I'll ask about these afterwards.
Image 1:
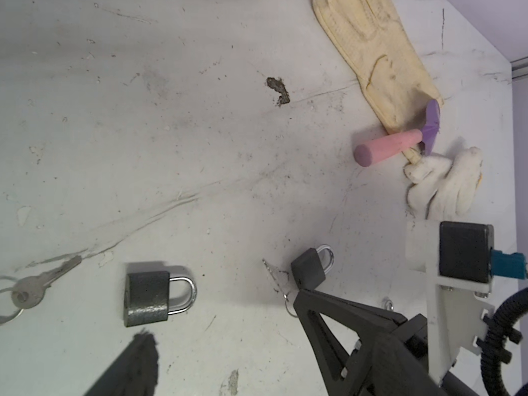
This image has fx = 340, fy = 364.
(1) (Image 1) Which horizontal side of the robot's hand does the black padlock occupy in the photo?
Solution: Left.
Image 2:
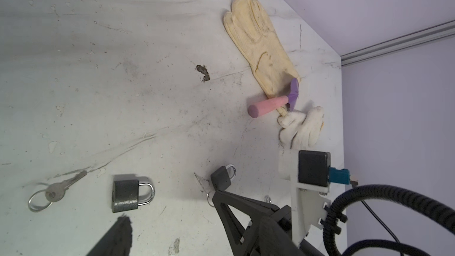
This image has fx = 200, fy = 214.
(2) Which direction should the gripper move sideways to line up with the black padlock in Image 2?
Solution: Left.
